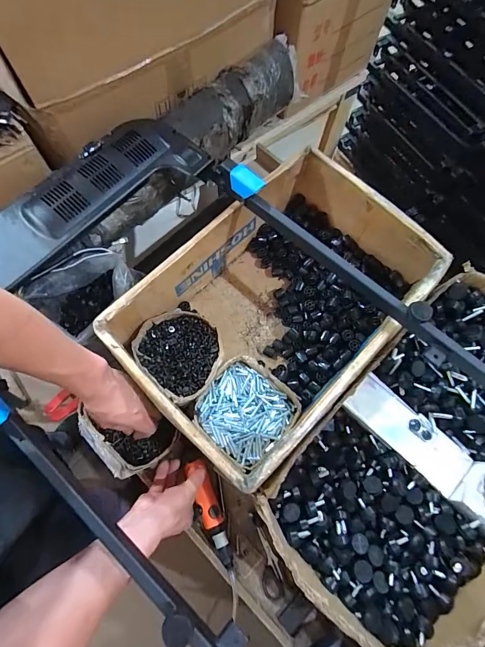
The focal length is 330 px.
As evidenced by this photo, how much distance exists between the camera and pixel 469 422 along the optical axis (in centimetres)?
60.0

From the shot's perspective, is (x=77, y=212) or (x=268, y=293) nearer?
(x=77, y=212)

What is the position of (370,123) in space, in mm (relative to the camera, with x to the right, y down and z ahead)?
(525, -819, 1357)

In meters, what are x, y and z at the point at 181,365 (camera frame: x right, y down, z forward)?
(-0.111, 0.077, 0.604)

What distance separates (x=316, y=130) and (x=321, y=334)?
806 mm

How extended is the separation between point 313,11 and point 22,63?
56.3 cm

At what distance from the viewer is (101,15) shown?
1.541ft

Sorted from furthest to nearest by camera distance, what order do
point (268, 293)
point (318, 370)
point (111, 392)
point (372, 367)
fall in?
1. point (268, 293)
2. point (318, 370)
3. point (372, 367)
4. point (111, 392)

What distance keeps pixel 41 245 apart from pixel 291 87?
636 mm

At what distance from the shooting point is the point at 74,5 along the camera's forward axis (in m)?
0.449

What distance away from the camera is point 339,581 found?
50.3 centimetres

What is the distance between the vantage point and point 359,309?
26.09 inches

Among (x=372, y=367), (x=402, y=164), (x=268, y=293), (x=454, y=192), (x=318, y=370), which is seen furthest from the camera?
(x=402, y=164)

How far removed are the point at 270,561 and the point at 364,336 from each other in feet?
1.470

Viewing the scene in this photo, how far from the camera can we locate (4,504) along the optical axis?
53.6 cm

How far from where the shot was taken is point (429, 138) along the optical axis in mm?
1310

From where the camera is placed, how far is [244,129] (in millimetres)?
709

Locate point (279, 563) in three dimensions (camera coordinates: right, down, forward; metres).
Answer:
(0.068, 0.441, 0.610)

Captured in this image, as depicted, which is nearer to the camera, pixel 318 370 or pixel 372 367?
pixel 372 367

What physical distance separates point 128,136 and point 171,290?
26.1 cm

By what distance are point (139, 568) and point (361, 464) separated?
0.365 metres

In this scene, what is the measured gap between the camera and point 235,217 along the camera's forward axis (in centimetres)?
59.8

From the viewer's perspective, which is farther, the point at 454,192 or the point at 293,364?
the point at 454,192
